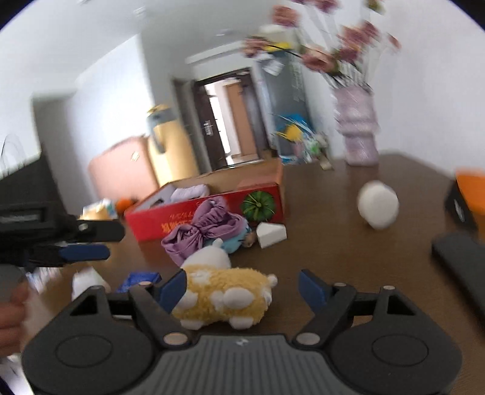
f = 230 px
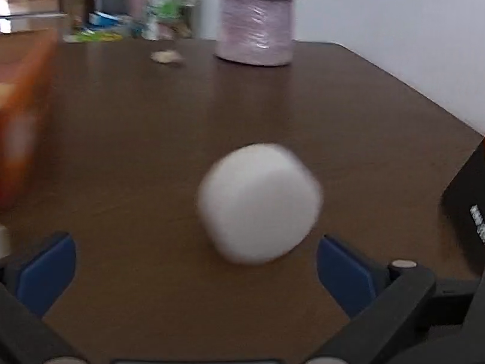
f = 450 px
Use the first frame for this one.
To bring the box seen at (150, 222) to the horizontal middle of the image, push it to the right.
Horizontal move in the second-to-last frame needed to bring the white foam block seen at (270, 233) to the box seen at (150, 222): left.
